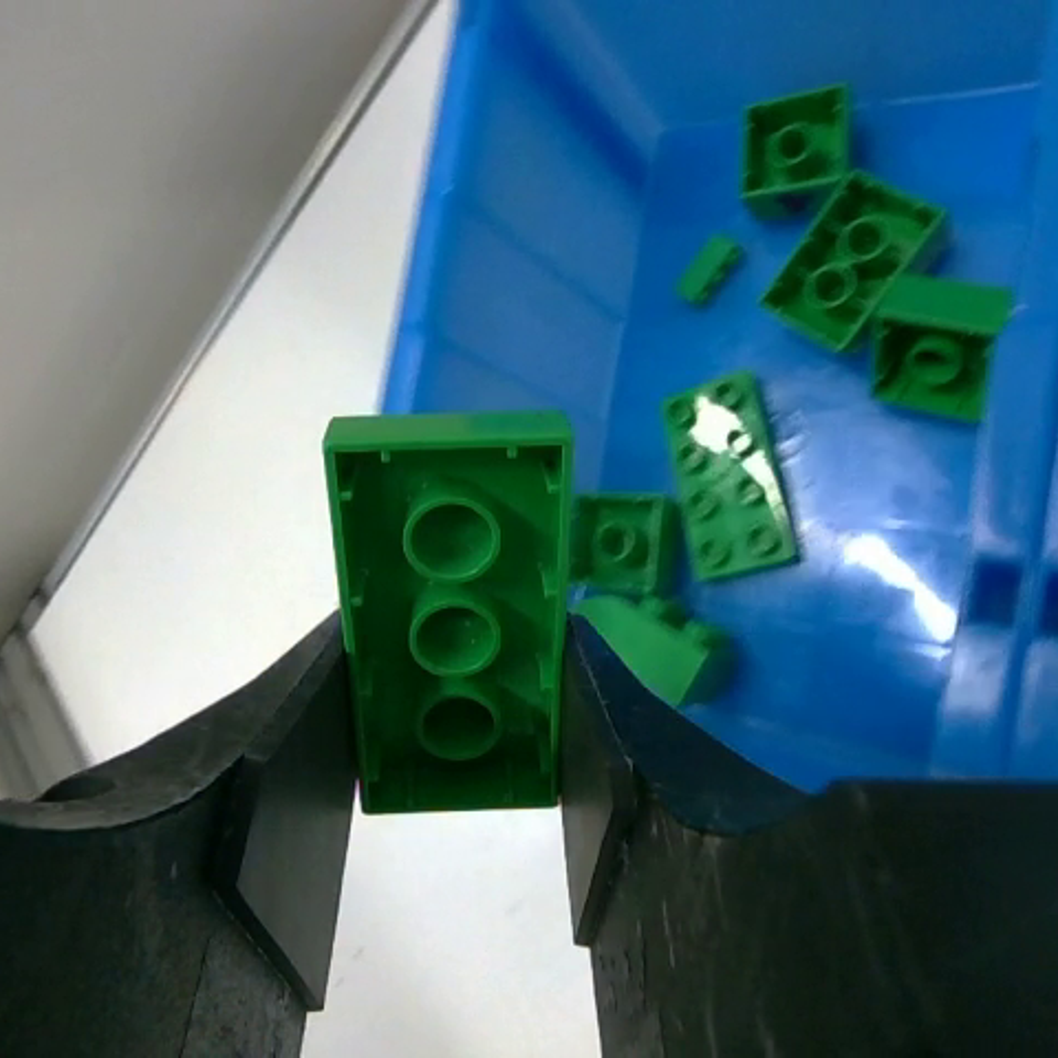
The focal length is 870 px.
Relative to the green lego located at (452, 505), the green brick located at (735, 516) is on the right in the image.
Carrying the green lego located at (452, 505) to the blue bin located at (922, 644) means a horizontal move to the right in the frame.
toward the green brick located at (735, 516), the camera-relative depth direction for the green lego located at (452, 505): farther
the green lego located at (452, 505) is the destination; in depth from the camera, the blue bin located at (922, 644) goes closer
